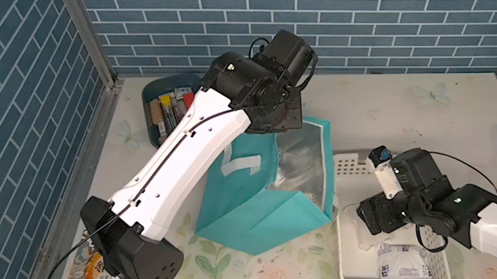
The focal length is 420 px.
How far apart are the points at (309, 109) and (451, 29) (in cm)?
45.1
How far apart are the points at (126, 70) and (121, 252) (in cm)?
92.4
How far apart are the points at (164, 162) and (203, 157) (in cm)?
4.4
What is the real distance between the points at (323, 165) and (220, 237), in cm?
25.1
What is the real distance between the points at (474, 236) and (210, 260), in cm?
54.8
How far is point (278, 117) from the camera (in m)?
0.622
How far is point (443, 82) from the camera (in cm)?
123.4
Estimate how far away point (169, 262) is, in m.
0.498
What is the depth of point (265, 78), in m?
0.508
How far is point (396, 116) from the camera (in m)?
1.156
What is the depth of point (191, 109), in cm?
49.9
